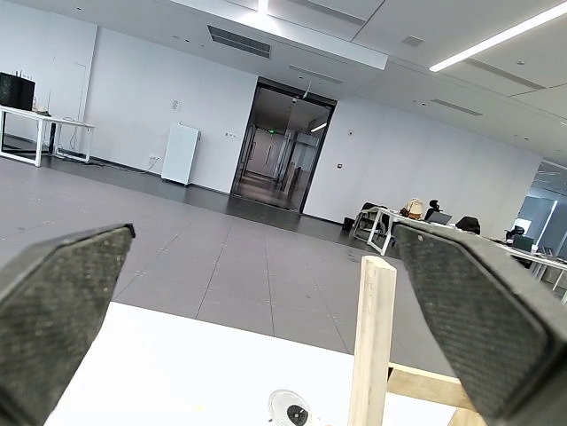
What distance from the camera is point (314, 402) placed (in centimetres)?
36.4

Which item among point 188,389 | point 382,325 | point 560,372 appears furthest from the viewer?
point 188,389

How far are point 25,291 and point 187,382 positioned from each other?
1.151ft

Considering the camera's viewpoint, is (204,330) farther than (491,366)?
Yes

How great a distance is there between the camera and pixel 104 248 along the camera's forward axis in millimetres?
79

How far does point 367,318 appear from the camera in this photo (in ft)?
0.770

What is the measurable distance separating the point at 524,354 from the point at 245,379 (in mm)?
385

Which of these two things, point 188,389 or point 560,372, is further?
point 188,389

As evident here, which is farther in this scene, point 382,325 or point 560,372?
point 382,325

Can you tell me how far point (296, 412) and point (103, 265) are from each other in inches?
14.11

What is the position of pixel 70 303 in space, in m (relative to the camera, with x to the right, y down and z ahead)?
(-0.050, 0.020, 0.065)

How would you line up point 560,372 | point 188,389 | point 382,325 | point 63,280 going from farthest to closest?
point 188,389 > point 382,325 > point 63,280 > point 560,372

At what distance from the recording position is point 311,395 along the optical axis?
1.229 ft

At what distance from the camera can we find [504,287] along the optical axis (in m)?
0.052

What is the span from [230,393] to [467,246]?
367 millimetres

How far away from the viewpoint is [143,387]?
0.317 m

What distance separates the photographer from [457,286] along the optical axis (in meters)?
0.064

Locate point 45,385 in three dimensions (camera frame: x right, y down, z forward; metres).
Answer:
(-0.049, 0.035, 0.056)

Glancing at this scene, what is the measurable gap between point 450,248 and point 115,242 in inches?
3.77

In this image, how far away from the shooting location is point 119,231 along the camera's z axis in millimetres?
86

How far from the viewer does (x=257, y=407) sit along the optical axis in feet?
1.095

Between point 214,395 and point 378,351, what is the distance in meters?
0.220

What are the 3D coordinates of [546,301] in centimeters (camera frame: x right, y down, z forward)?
(4.8, 1.4, 4.8)
